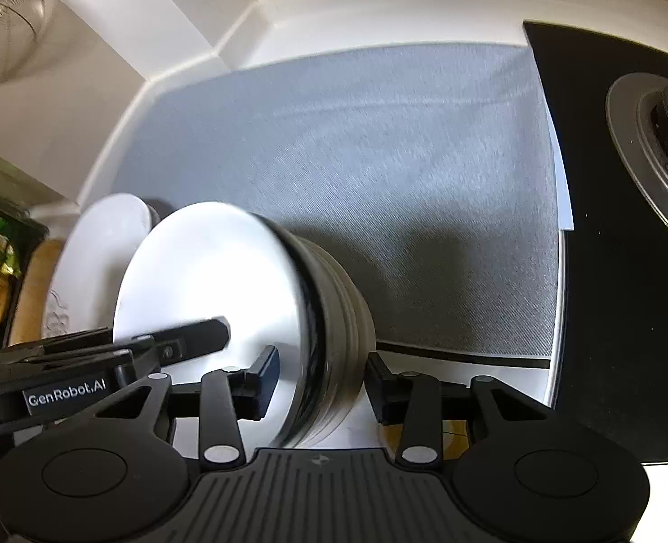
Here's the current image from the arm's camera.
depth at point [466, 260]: 20 centimeters
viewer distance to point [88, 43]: 29 centimeters
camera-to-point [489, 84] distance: 24 centimeters
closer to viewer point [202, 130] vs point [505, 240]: point [505, 240]
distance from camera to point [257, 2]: 38 centimeters
